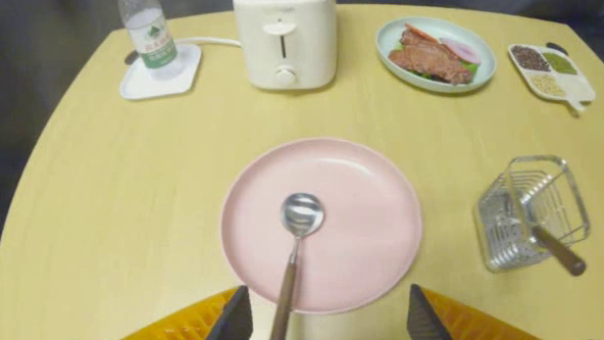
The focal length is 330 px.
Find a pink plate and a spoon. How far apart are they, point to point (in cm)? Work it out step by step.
Pink plate: pixel (360, 250), depth ≈ 34.1 cm
Spoon: pixel (301, 207), depth ≈ 35.8 cm
Gap in the image plane ≈ 8.1 cm
Depth gap = 35.8 - 34.1 = 1.7 cm
Total distance = √(gap in the image plane² + depth gap²) = √(8.1² + 1.7²) = 8.3 cm
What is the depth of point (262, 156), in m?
0.38
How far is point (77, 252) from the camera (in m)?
0.31
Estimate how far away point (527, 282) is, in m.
0.32
